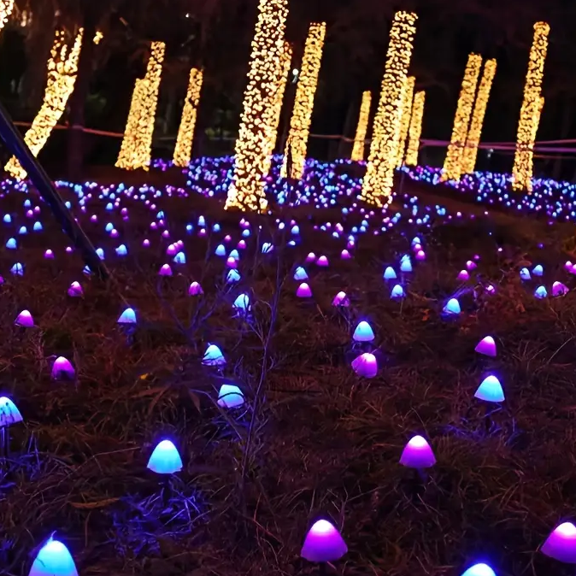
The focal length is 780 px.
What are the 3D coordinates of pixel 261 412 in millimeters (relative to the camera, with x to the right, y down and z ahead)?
(-101, 466, 2924)

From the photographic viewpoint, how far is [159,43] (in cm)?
1641

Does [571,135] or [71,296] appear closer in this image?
[71,296]

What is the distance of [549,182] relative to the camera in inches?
879

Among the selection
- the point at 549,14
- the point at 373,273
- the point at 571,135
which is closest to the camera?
the point at 373,273

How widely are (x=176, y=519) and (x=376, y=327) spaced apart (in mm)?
2213

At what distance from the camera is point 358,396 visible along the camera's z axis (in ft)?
11.4

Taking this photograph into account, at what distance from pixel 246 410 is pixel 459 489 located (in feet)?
3.02

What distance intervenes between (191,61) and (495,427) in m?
16.3

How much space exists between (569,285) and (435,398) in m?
3.35

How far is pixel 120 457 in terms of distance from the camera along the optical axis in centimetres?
287

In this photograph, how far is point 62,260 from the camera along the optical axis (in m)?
6.11

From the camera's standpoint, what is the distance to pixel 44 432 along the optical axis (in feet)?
9.72

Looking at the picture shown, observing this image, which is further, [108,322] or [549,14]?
[549,14]

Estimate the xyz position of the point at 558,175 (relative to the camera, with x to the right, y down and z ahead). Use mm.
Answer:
(9763, -4058, 28228)

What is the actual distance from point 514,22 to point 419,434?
1378 centimetres

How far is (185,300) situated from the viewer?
4.80 m

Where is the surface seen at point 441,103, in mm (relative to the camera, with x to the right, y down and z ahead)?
(6078, -7299, 30920)

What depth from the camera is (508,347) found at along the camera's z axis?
14.4 ft

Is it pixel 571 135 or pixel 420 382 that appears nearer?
pixel 420 382

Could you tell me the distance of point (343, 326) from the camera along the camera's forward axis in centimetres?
454

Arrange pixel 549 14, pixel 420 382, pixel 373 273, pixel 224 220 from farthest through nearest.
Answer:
pixel 549 14 > pixel 224 220 > pixel 373 273 > pixel 420 382

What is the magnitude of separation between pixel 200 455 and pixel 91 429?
18.8 inches
